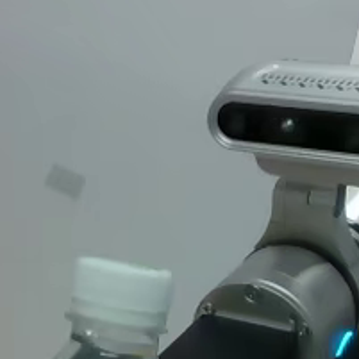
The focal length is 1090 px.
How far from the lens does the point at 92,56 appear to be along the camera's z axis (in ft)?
2.87

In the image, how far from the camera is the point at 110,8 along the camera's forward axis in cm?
87.2

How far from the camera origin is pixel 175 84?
87.3 cm

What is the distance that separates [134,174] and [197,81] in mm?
87

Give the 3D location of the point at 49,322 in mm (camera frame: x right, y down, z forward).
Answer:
(-106, 116, 878)

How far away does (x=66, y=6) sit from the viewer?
2.865 feet

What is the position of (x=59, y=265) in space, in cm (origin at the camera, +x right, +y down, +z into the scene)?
(-9.6, 6.9, 87.7)

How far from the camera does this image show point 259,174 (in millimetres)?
875

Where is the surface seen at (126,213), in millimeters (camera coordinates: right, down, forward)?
(-43, 27, 875)

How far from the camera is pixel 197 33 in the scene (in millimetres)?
871

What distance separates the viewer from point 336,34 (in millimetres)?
872

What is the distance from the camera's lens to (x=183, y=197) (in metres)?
0.88

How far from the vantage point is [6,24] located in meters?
0.87
